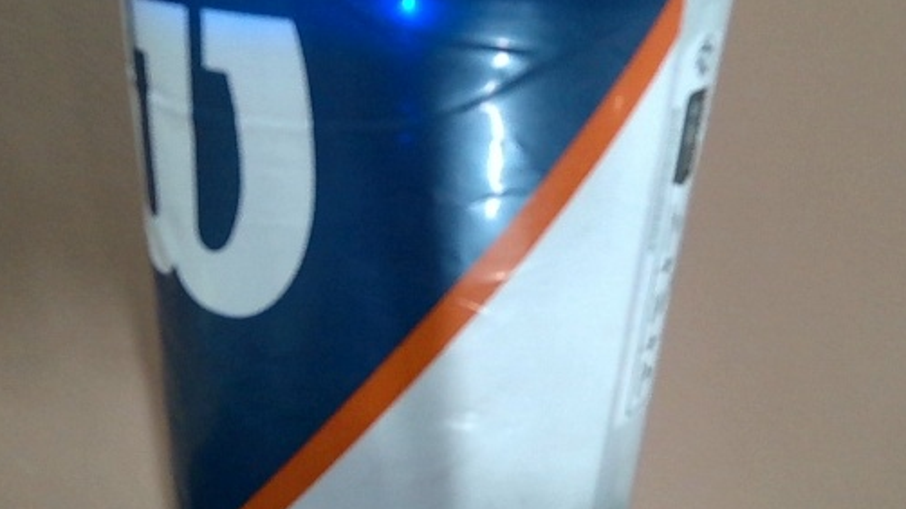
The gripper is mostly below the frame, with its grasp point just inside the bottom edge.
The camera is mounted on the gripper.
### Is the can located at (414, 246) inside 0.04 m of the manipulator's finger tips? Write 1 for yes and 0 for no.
0

